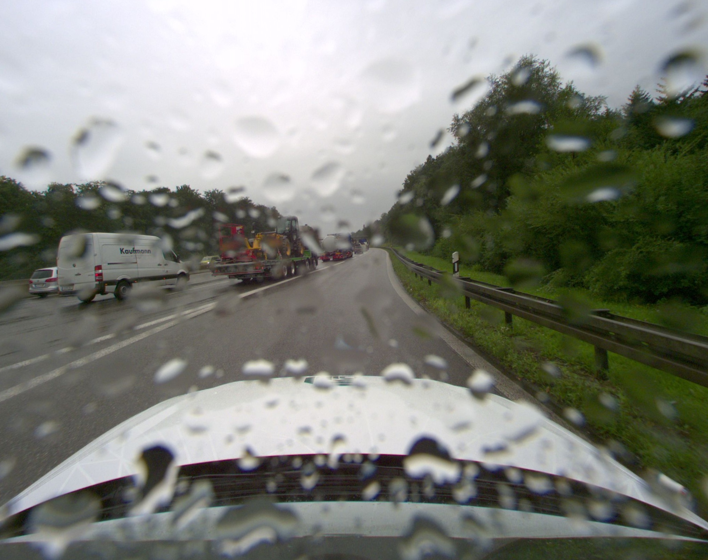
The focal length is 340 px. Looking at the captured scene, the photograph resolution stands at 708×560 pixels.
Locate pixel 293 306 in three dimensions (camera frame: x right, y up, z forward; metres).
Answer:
(-1.62, -0.65, 8.84)

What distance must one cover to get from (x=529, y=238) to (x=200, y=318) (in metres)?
12.2

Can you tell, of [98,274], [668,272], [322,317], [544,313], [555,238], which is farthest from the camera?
[555,238]

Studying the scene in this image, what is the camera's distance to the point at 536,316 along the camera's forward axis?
4534 millimetres

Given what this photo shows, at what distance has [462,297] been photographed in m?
8.84

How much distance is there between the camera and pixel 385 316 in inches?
294

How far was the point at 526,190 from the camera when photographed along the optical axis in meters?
14.5

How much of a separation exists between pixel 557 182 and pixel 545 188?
0.54m

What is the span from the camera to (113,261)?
12244 mm

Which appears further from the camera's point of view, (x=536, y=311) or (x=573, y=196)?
(x=573, y=196)

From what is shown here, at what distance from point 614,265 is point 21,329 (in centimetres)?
1395

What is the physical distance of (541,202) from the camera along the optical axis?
39.0 feet

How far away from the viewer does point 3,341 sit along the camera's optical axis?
19.5 feet

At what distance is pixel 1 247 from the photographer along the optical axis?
65.3 metres

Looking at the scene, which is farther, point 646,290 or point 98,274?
point 98,274

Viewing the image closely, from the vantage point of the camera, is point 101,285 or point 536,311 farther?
point 101,285

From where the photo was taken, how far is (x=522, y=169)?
27664 millimetres

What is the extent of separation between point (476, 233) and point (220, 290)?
52.7 feet

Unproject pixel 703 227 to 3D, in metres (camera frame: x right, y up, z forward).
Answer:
(8.12, 1.24, 8.53)

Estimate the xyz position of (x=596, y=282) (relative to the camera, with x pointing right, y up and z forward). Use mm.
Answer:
(6129, -35, 9232)

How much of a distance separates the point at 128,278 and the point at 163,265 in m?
2.06

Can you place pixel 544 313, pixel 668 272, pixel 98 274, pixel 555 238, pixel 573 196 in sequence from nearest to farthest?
pixel 544 313
pixel 668 272
pixel 573 196
pixel 98 274
pixel 555 238

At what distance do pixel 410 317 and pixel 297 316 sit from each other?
8.00 feet
